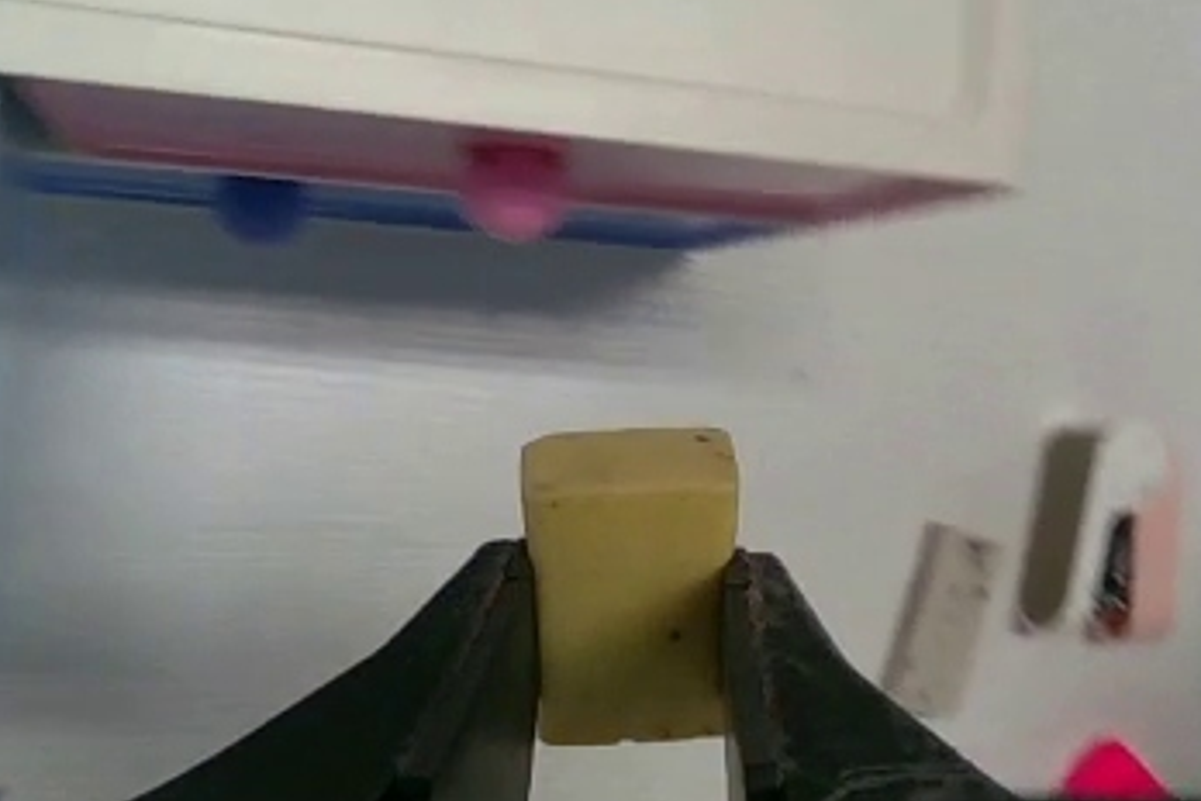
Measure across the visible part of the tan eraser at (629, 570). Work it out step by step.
True size ~ 3.4 cm
Edge pixels: (629, 429), (629, 740)
Apparent size = 740 - 429 = 311 px
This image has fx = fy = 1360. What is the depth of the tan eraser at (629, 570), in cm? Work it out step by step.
Depth = focal length * true size / apparent size = 1360 * 3.4 / 311 = 14.9 cm
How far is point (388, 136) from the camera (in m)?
0.208
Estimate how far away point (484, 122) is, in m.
0.193
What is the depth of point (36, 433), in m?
0.321
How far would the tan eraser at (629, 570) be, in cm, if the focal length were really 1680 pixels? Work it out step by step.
Depth = focal length * true size / apparent size = 1680 * 3.4 / 311 = 18.4 cm
